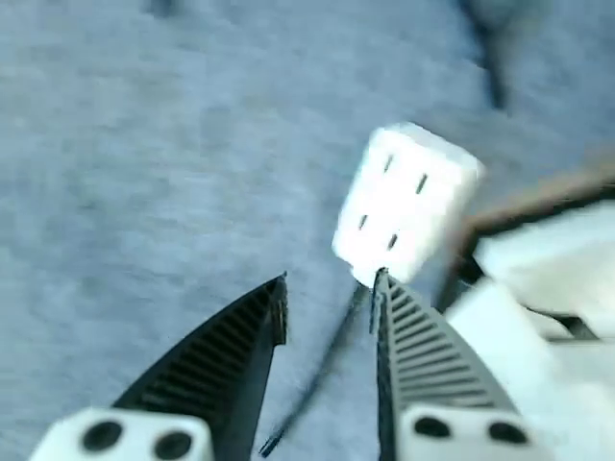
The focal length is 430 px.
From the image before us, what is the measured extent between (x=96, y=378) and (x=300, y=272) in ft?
0.34

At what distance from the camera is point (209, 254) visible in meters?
0.16

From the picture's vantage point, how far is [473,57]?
136 millimetres

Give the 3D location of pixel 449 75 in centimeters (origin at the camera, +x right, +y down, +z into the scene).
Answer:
(4.6, -5.0, 13.8)

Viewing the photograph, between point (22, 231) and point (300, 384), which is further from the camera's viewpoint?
point (300, 384)

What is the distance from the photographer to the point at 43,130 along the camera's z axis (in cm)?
13.4

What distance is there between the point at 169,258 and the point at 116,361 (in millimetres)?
60

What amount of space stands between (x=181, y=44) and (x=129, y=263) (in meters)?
0.08

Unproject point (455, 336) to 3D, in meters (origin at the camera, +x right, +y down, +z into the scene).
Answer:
(0.034, 0.024, 0.099)

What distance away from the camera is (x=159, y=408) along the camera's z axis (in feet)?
0.27

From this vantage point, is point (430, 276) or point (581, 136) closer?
point (581, 136)

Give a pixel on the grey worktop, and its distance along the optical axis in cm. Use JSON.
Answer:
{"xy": [144, 144], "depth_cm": 13.9}

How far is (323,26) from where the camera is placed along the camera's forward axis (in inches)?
4.99

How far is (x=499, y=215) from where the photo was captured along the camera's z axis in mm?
167

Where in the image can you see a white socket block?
[409, 201]

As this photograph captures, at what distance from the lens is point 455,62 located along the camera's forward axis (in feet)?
0.45

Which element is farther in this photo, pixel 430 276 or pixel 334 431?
pixel 334 431

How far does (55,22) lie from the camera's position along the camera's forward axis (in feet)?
0.39

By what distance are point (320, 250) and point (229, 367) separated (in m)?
0.08
